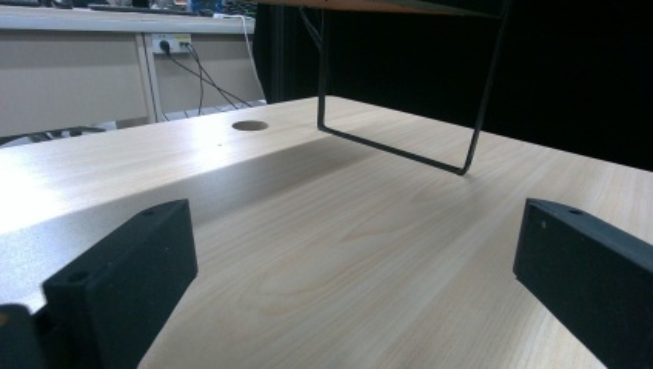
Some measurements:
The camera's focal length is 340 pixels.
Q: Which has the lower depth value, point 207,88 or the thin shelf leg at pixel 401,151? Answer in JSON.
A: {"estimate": "thin shelf leg at pixel 401,151"}
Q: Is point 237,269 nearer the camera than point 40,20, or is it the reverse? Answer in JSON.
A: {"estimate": "point 237,269"}
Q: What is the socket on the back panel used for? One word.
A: Power.
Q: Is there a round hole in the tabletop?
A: Yes, there is a round hole in the tabletop.
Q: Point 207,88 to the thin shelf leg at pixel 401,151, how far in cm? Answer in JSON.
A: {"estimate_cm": 143.5}
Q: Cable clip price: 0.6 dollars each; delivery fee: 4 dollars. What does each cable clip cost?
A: 0.6 dollars
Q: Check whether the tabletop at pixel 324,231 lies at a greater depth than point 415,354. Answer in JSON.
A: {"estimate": true}
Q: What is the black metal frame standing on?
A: The black metal frame is standing on the wooden tabletop.
